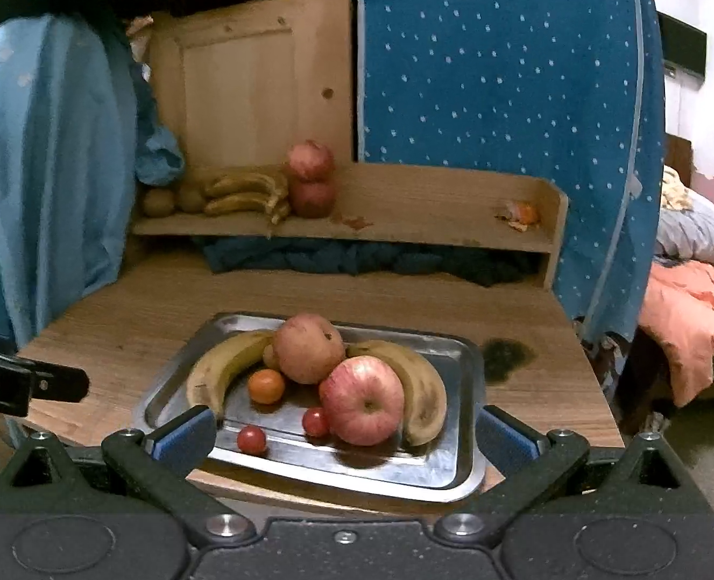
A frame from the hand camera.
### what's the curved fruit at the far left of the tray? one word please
banana

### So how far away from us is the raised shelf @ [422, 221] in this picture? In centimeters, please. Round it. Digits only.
57

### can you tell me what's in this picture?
a gripper is facing a wooden desk with a tray of fruit on it, more fruit on a shelf behind, and blue curtains around.

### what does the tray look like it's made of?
shiny metal

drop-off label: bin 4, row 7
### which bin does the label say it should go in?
it should go in bin 4.

